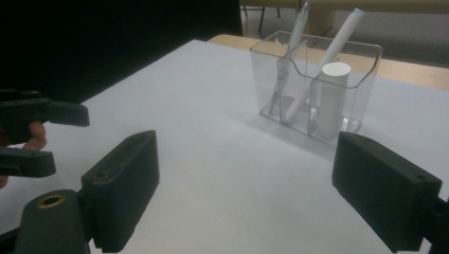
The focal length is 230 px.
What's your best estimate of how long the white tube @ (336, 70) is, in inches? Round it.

Roughly 3 inches at its longest.

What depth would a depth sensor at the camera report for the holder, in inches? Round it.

10 inches from the camera.

